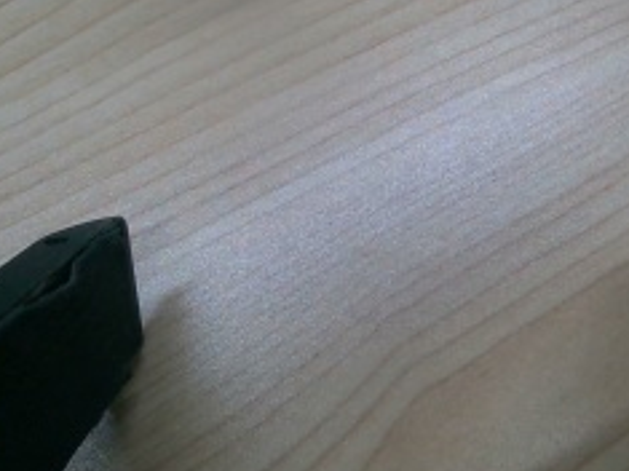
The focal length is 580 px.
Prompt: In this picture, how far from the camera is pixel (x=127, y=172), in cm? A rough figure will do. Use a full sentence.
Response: Pixel (x=127, y=172) is at a depth of 11 centimetres.

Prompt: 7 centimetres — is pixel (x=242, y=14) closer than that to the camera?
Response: Nope.

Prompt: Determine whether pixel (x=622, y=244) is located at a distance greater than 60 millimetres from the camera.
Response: Yep.

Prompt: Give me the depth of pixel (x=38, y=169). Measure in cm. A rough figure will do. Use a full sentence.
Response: The camera is separated from pixel (x=38, y=169) by 12 centimetres.

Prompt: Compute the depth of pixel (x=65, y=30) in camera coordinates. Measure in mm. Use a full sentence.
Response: Relative to the camera, pixel (x=65, y=30) sits at a depth of 129 millimetres.

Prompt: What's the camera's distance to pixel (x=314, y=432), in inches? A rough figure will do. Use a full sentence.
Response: Looking through the camera, pixel (x=314, y=432) is about 4 inches away.

